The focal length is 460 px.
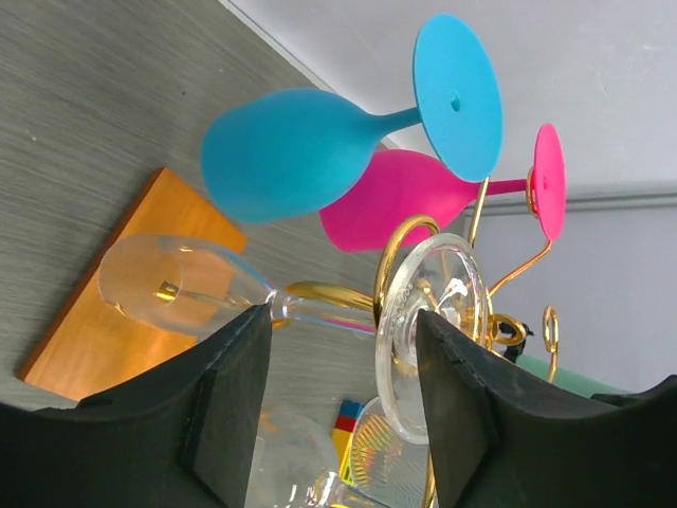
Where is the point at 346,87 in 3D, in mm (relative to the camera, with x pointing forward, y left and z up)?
(671, -12, 245)

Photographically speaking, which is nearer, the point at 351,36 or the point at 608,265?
the point at 351,36

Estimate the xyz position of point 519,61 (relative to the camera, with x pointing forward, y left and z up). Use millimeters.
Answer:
(556, -224, 237)

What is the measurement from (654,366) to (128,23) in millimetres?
918

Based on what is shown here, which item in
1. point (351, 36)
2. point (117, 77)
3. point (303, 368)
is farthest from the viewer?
point (303, 368)

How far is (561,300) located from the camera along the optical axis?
0.89 metres

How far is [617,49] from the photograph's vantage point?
1.666 ft

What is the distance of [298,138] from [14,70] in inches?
10.20

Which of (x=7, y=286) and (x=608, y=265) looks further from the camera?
(x=608, y=265)

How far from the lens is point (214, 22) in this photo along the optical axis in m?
0.50

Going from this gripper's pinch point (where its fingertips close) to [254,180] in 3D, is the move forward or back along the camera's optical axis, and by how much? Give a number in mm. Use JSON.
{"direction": "forward", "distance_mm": 120}

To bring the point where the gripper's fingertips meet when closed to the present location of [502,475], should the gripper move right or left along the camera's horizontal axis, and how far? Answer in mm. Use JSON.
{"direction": "right", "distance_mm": 22}

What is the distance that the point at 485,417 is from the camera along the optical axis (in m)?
0.07

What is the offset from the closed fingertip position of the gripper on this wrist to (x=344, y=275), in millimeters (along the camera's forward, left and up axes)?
(531, -9, -13)

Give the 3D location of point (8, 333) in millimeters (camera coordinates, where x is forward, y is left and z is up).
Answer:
(349, 250, -61)

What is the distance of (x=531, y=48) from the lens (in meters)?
0.53

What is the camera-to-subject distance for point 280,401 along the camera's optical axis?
575 millimetres

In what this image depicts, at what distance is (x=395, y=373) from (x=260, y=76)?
0.49 m

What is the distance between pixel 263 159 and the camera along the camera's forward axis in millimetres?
261

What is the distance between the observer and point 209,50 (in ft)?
1.62

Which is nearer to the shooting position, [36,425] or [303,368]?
[36,425]

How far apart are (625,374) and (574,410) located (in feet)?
2.95

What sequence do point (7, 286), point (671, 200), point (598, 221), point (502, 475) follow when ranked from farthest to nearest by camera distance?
point (598, 221), point (671, 200), point (7, 286), point (502, 475)

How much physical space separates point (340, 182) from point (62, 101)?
27.1 cm

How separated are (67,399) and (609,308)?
864mm

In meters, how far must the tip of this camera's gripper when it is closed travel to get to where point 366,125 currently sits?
0.13

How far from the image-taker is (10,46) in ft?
1.15
